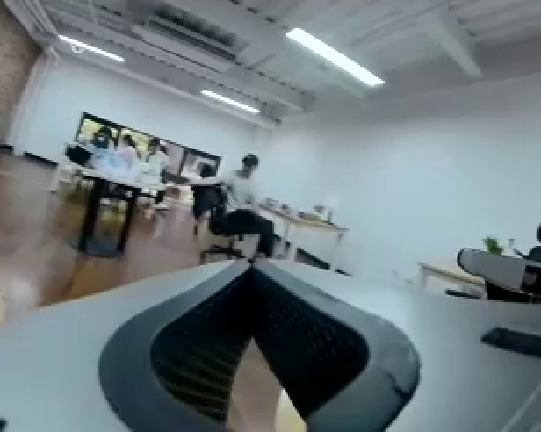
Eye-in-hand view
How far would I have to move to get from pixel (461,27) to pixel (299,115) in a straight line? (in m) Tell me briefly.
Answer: Approximately 3.26 m.
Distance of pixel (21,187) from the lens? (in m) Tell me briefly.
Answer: About 2.52 m from the camera.
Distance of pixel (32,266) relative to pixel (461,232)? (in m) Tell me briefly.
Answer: ~3.50 m
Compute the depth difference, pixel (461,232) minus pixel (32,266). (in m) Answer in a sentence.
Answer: Pixel (461,232) sits 0.91 m further back.
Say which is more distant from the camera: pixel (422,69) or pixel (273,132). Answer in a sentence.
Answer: It's pixel (273,132).
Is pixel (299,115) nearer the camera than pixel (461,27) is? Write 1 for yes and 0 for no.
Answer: 0
